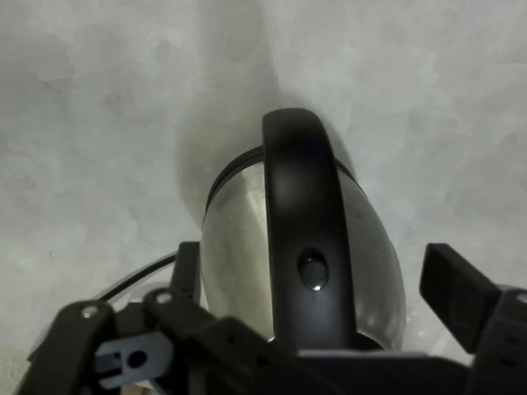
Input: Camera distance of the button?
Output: 19.9 cm
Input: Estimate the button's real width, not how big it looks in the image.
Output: 1.4 cm
